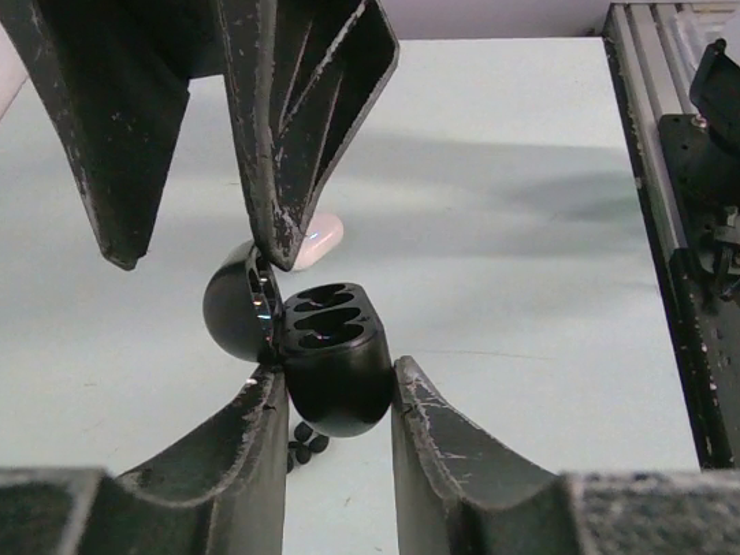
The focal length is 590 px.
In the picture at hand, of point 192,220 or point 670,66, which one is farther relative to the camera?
point 670,66

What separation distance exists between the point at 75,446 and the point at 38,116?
0.434 meters

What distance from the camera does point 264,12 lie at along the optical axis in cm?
13.7

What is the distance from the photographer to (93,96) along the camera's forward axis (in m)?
0.160

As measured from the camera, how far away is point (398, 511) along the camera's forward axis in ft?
0.422

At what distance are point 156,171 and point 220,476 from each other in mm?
123

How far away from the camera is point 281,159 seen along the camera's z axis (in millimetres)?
158

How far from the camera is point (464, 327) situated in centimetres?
48.5

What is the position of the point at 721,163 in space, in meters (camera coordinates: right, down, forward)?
(0.290, -0.094, 0.494)

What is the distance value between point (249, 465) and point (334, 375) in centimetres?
4.3

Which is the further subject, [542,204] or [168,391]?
[542,204]

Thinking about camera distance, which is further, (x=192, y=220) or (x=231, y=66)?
(x=192, y=220)

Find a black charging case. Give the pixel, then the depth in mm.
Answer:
[344, 343], 126 mm

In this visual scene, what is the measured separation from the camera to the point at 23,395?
471 mm

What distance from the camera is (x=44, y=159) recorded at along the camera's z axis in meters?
0.642

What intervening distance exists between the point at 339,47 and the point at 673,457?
1.238ft

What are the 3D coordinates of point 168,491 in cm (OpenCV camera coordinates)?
(-2.5, 2.6, 7.1)

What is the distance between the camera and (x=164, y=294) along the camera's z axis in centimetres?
52.2
